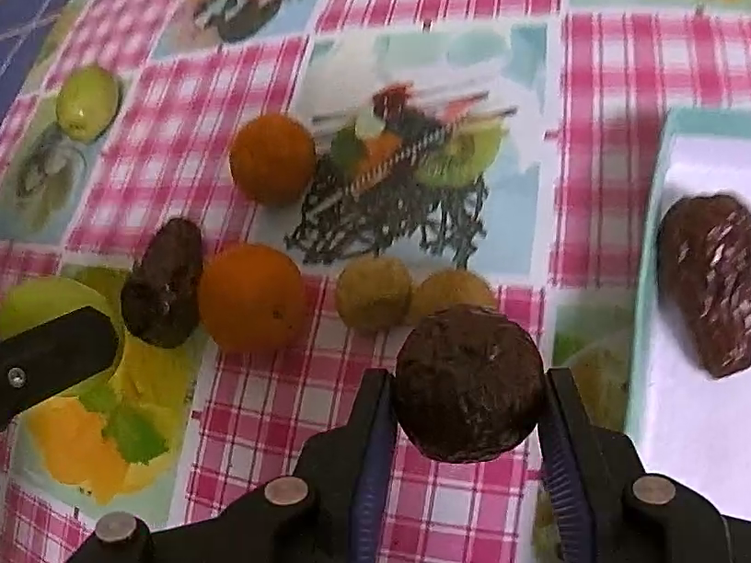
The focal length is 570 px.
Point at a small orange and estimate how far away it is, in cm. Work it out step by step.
Location: (251, 291)
Endpoints: (245, 243), (258, 351)
Apparent size = sqrt((258 - 245)^2 + (351 - 243)^2) = 109 px
Real size: about 3.7 cm
Distance from the camera = focal length * real size / apparent size = 570 * 3.7 / 109 = 19.3 cm
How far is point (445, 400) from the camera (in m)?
0.103
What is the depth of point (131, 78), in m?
0.301
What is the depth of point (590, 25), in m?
0.231
